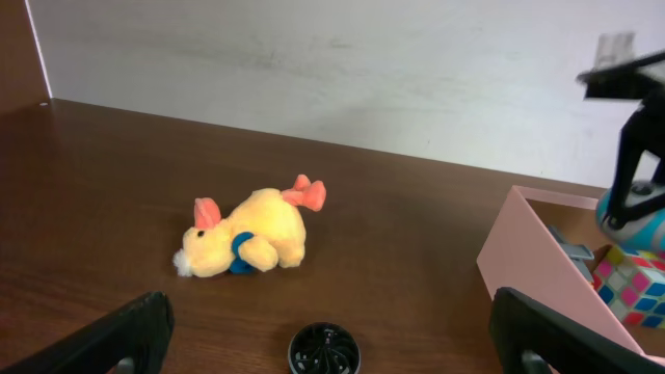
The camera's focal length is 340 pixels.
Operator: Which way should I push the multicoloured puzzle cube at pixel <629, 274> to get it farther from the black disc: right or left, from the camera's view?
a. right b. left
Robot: a
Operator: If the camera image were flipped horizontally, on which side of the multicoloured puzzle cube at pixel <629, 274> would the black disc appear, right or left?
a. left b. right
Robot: b
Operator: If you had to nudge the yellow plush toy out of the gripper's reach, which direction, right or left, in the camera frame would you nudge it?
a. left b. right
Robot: a
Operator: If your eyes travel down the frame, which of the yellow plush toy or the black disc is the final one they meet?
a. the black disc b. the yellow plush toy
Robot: a
